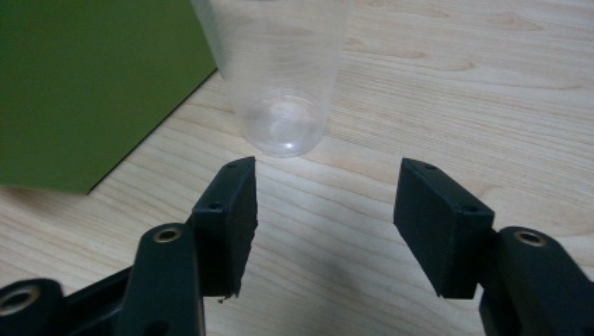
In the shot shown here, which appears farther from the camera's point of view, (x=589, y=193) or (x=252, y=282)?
(x=589, y=193)

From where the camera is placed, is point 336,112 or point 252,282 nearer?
point 252,282

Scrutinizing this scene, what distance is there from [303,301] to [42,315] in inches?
3.72

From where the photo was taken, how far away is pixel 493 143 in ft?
0.556

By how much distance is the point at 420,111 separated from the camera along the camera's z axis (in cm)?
18.4

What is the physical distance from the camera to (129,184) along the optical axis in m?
0.159

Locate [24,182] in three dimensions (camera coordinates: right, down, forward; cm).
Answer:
(-11.2, 0.6, 12.4)

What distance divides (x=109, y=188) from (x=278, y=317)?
0.354 feet

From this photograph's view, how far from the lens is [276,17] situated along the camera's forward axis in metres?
0.094

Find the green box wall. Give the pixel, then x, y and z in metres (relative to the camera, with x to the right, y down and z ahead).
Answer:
[90, 90], at (-0.090, -0.034, 0.133)

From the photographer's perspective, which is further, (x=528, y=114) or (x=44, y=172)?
(x=528, y=114)

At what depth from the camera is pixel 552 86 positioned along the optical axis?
0.195m

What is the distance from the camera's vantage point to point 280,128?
0.484ft

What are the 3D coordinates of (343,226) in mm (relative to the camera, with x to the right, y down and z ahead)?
(22, 28, 144)

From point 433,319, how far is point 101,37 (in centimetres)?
18.0

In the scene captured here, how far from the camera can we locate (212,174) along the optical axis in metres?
0.161

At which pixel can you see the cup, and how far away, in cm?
(280,77), 12.0 cm

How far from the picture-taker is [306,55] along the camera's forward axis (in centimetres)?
11.2

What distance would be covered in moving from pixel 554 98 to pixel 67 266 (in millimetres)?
282
